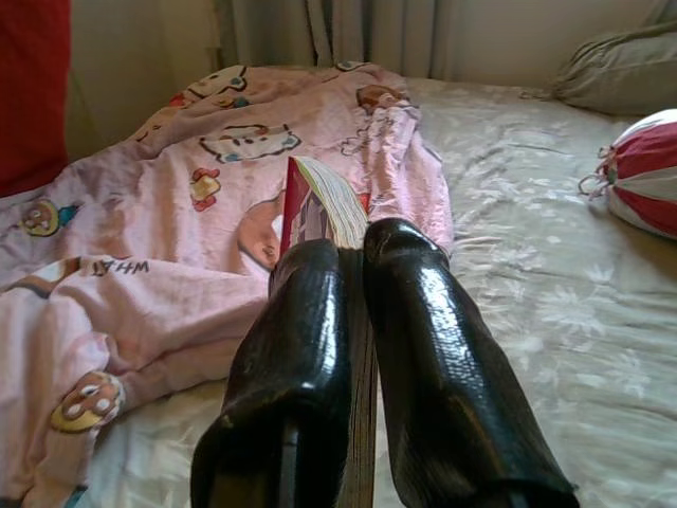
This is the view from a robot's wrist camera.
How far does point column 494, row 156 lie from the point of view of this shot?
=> Point column 494, row 156 sits about 92.6 centimetres away.
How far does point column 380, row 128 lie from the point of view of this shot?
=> Point column 380, row 128 sits about 90.5 centimetres away.
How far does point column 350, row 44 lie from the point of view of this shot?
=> Point column 350, row 44 sits about 132.2 centimetres away.
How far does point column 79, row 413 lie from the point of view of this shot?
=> Point column 79, row 413 sits about 36.5 centimetres away.
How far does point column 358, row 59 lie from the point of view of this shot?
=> Point column 358, row 59 sits about 135.1 centimetres away.
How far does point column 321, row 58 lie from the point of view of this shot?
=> Point column 321, row 58 sits about 136.2 centimetres away.
